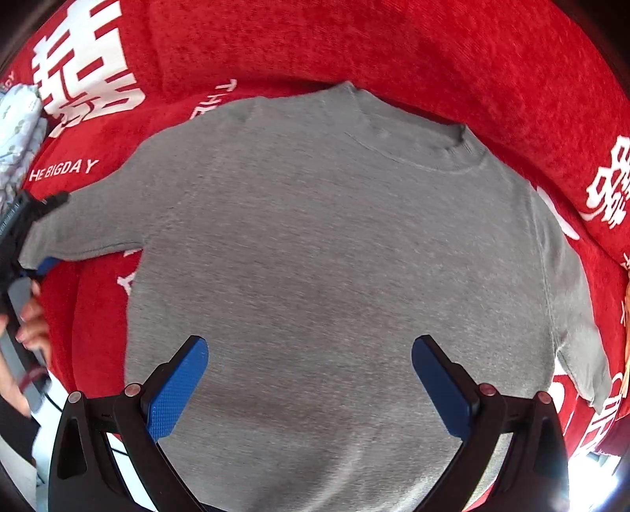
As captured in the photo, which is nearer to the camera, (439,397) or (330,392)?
(439,397)

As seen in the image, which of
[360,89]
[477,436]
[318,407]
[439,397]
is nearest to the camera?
[477,436]

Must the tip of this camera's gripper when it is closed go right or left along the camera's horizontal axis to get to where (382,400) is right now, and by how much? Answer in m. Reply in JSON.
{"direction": "right", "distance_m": 0.053}

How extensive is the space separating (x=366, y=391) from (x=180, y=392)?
134 millimetres

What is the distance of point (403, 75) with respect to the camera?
0.586ft

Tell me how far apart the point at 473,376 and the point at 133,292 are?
0.312 meters

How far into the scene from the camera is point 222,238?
19.5 cm

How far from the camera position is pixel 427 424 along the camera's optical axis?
15.3cm

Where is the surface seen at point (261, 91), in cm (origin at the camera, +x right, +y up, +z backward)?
(-6.2, 22.4, -24.2)

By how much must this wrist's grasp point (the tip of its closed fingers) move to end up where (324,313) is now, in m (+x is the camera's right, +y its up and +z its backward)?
(0.009, 0.004, -0.050)

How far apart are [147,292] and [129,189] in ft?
0.427

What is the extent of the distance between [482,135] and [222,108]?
31.4 cm

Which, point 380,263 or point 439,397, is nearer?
point 439,397

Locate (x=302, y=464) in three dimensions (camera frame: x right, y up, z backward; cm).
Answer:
(-0.6, -15.3, -14.7)

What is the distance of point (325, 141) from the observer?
0.214 m

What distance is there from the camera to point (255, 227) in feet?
0.647

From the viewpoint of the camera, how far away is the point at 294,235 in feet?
0.642

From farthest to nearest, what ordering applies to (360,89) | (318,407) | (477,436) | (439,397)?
(360,89), (318,407), (439,397), (477,436)

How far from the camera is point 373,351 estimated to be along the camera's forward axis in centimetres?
17.1

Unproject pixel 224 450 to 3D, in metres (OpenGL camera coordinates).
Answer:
(-0.071, -0.149, -0.151)

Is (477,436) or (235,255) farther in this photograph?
(235,255)

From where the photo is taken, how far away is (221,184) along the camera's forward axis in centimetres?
20.6

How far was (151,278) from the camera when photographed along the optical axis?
0.607ft

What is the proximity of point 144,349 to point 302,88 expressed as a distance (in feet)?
1.058

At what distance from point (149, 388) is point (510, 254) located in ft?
0.958

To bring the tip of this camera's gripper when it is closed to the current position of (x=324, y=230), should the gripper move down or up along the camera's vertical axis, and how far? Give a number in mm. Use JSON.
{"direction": "up", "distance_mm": 68}

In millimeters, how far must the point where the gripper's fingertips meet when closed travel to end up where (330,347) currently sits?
50
